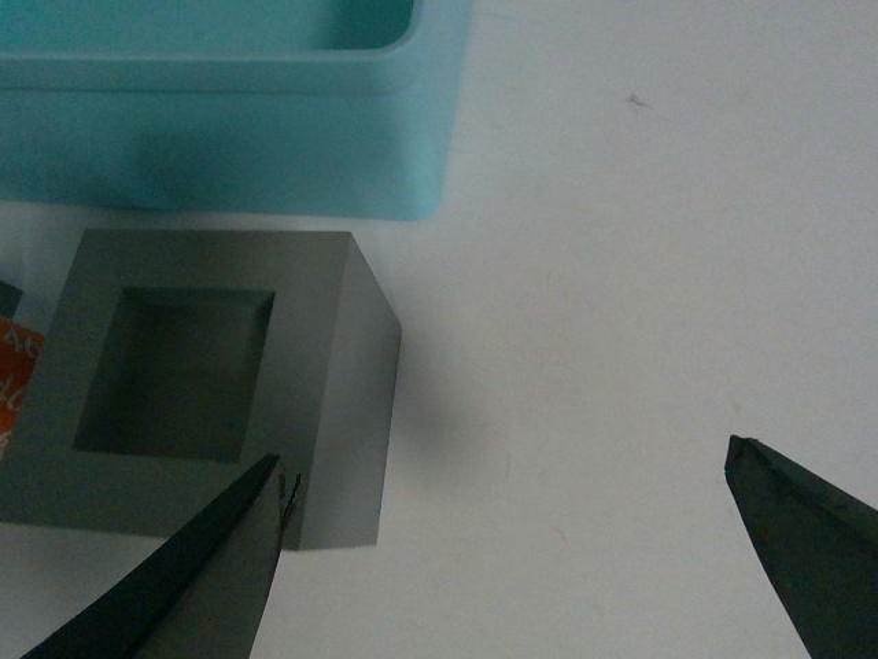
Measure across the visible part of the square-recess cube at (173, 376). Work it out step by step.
True size ≈ 11.7 cm
Edge pixels: (37, 364), (392, 397)
Apparent size = √((392 − 37)² + (397 − 364)²) = 357 px
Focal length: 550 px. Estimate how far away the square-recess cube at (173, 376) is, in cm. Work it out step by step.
Depth = focal length × true size ÷ apparent size = 550 × 11.7 ÷ 357 = 18.0 cm
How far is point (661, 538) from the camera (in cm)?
20.1
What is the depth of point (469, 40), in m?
0.295
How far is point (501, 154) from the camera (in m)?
0.268
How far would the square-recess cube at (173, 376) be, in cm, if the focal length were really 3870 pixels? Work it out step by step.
Depth = focal length × true size ÷ apparent size = 3870 × 11.7 ÷ 357 = 126.8 cm
